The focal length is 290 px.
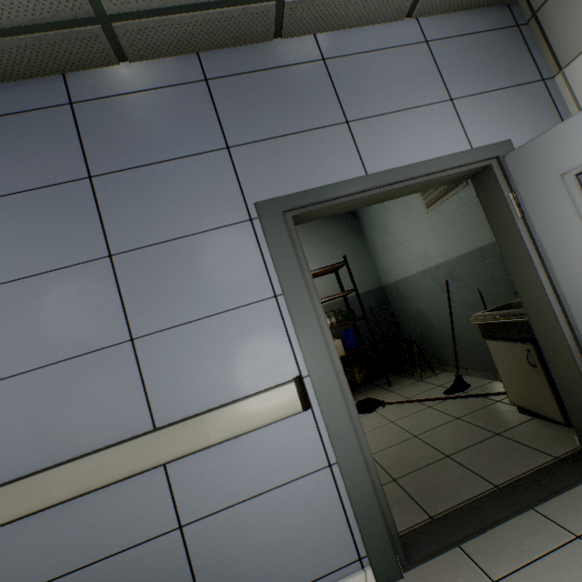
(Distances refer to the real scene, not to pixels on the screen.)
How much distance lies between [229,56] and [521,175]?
205 cm

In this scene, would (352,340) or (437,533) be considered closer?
(437,533)

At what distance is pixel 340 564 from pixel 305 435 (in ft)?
2.19

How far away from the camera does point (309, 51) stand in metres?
2.00

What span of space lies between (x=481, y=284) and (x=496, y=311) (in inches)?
37.0

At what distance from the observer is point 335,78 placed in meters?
1.99

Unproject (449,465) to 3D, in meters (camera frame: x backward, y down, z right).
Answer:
(-2.30, 1.38, 1.25)

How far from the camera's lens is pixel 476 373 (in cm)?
389

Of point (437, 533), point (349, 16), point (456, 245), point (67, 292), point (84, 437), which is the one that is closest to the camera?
point (84, 437)

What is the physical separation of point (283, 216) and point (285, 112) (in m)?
0.74

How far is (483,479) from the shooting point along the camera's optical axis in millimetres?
2029

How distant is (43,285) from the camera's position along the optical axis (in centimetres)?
156

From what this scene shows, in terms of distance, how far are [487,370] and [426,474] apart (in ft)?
6.82

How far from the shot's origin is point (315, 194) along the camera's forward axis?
1804 mm

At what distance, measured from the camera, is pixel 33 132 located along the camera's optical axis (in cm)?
168

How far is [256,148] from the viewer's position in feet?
6.03

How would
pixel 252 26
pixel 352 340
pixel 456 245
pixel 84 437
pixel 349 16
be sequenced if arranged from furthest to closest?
pixel 352 340, pixel 456 245, pixel 349 16, pixel 252 26, pixel 84 437

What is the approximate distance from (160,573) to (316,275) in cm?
453

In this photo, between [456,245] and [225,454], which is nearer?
[225,454]

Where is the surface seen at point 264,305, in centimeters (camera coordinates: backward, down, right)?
(-169, 8, -16)

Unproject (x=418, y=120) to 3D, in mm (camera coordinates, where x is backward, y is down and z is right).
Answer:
(-2016, -1181, 885)

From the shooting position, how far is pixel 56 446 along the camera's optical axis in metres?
1.46

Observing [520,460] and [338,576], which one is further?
[520,460]
